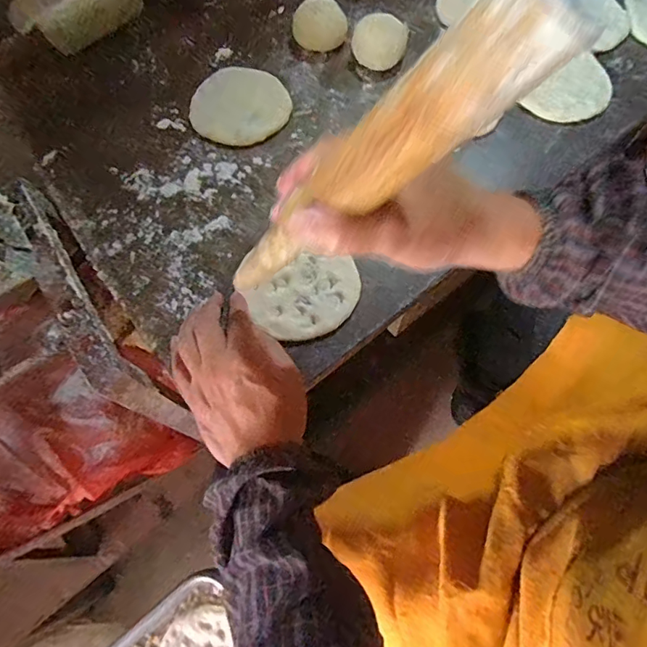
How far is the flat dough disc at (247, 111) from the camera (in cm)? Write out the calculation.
Edge pixels: (189, 107), (293, 107)
Physical span ≈ 11.5 cm
Apparent span = 293 - 189 = 104 px
Focal length ≈ 470 px
Depth = focal length × physical span / apparent span = 470 × 11.5 / 104 = 52.0 cm
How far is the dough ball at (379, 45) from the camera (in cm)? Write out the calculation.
Edge pixels: (379, 12), (379, 72)
Physical span ≈ 6.8 cm
Apparent span = 72 - 12 = 60 px
Depth = focal length × physical span / apparent span = 470 × 6.8 / 60 = 53.3 cm
